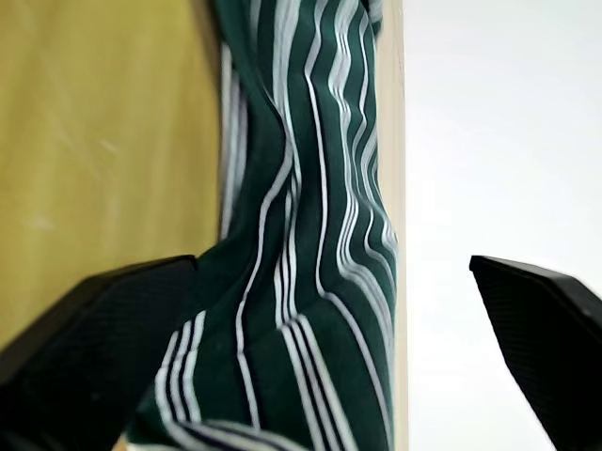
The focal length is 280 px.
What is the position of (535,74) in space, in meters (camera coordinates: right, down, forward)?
(0.481, -0.357, 0.595)

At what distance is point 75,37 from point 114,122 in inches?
1.03

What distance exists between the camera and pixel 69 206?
0.291 ft

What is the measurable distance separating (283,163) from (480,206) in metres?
0.61

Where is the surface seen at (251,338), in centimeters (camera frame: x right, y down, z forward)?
(-2.0, 3.4, 10.1)

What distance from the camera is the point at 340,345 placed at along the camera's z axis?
0.10 m

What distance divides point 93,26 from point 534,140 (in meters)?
0.75

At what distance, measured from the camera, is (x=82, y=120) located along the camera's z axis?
0.09 metres

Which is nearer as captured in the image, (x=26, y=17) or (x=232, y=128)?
(x=26, y=17)

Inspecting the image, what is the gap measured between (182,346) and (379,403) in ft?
0.27

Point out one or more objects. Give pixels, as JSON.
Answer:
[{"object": "cloth", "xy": [302, 281]}]

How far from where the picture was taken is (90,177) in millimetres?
94

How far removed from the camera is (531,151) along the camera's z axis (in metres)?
0.59

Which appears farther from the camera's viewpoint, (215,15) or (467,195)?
(467,195)

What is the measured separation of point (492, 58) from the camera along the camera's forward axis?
618mm

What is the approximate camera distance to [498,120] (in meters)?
0.61

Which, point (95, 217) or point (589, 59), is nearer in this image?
point (95, 217)

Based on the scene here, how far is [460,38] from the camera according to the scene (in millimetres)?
631
